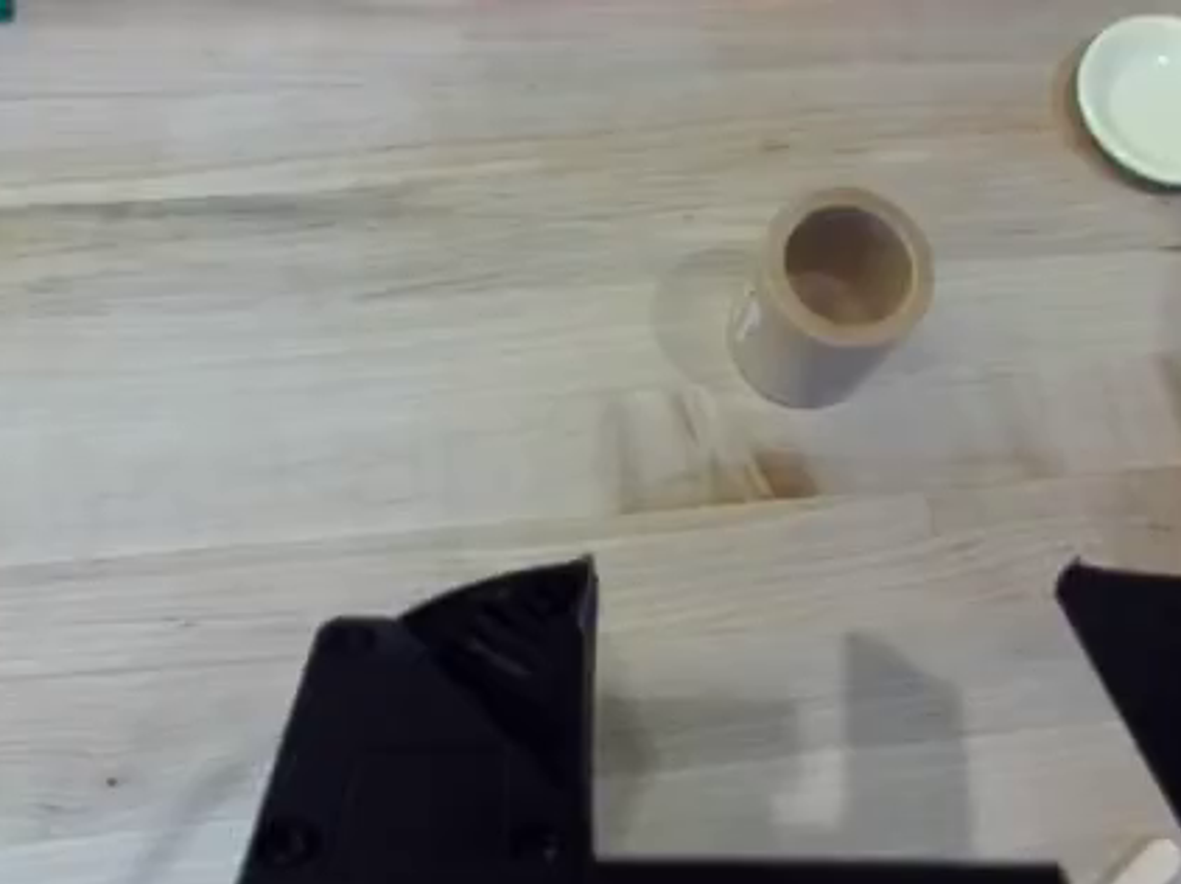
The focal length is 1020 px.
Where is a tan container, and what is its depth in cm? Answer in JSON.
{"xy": [874, 283], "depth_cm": 35.7}
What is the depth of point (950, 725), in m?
0.359
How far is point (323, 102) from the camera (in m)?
0.400
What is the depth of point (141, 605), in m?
0.347
